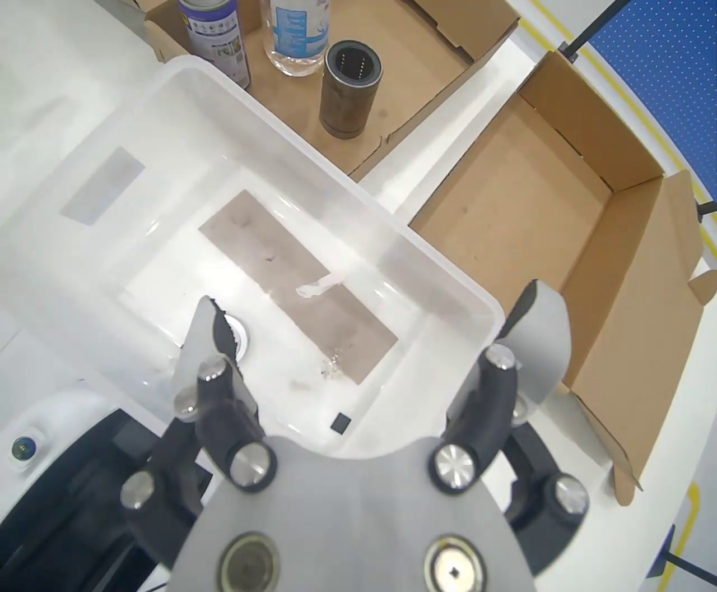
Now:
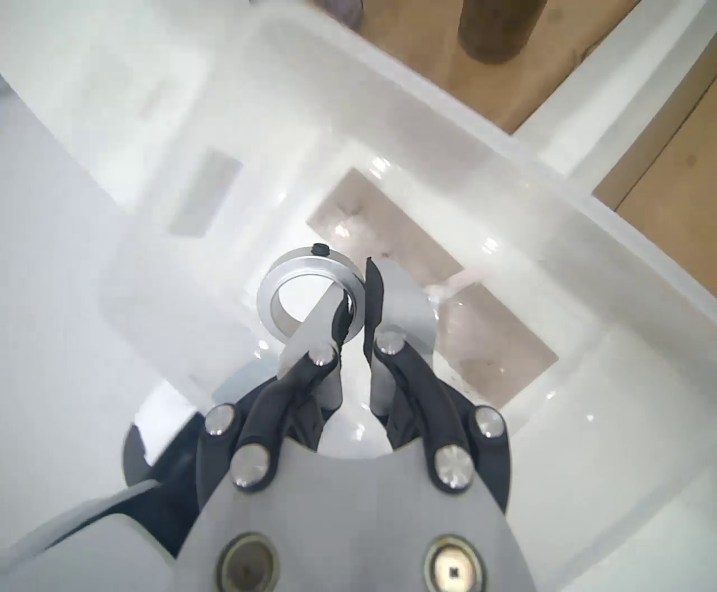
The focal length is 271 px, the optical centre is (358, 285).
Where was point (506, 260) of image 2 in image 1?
[358, 268]
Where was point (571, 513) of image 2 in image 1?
hidden
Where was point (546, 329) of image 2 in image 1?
[388, 317]
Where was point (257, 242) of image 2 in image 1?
[144, 245]
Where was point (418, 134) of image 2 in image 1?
[294, 171]
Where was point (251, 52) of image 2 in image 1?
[169, 87]
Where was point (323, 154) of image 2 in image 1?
[217, 177]
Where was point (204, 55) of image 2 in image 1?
[112, 79]
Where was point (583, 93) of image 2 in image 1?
[402, 164]
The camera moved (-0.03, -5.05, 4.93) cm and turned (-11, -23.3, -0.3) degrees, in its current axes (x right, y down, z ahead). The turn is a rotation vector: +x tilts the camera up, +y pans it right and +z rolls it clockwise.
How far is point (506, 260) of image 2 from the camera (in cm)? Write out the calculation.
Match in image 1: (358, 268)
Lens distortion: small
Corrected for the turn = (358, 268) rotated by (11, 23.3, 0.3) degrees = (477, 210)
Parallax in y = 210 - 260 = -50 px
Pixels from centre = 210 - 285 = -75 px
Depth = (focal length * move down - pixels from centre * move ahead) / parallax = (271 * (-5.05) - (-75) * 4.93) / (-50) = (-1368.55 - (-369.75)) / (-50) = -998.8 / (-50) = 20.0 cm
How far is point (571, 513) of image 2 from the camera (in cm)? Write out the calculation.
Match in image 1: hidden, so can't triangulate
Depth: about 20.3 cm
